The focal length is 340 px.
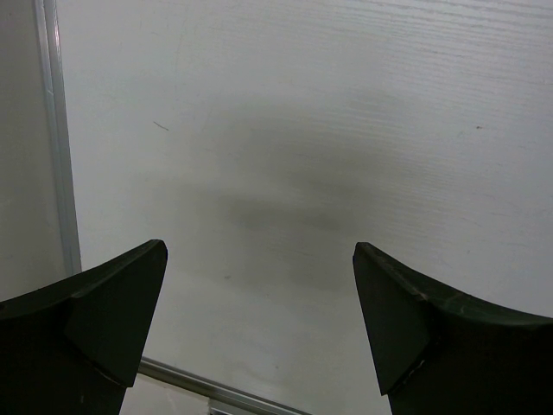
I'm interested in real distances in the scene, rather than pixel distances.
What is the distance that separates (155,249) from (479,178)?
0.659ft

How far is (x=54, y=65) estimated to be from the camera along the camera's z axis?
0.266 m

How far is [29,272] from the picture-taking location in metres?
0.361

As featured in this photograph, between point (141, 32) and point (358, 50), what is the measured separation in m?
0.150

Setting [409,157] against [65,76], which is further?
[65,76]

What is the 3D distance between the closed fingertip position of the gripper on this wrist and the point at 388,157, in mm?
126

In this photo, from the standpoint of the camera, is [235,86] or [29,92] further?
[29,92]

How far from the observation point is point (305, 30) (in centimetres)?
21.0

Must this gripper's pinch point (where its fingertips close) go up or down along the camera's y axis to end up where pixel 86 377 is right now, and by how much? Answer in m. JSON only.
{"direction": "down", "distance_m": 0.027}

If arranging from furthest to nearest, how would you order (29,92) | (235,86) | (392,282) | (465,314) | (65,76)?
(29,92)
(65,76)
(235,86)
(392,282)
(465,314)

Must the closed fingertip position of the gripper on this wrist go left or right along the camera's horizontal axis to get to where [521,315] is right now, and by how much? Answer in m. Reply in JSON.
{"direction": "right", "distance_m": 0.058}

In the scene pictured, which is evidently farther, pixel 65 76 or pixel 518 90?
pixel 65 76

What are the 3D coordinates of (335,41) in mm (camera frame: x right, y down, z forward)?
(41, -104, 208)

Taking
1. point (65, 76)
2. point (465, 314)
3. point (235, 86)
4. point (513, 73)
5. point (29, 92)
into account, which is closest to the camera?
point (465, 314)

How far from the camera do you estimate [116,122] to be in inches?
10.56

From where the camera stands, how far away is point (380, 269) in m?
0.113

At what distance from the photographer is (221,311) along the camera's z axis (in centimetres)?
31.5

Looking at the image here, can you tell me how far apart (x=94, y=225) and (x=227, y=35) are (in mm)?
209

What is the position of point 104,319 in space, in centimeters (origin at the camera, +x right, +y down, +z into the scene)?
(-4.8, 3.2, 9.8)

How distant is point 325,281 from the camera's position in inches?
10.80

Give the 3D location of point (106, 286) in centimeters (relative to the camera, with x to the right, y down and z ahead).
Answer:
(-4.8, 2.2, 9.9)

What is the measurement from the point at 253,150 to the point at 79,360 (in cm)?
18.6

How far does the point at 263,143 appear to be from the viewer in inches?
9.62

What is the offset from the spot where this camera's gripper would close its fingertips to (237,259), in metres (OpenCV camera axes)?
(-0.022, 0.025, 0.139)

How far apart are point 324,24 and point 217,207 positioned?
15.1 cm

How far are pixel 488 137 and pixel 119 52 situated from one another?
25.7 cm

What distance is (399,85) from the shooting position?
208 mm
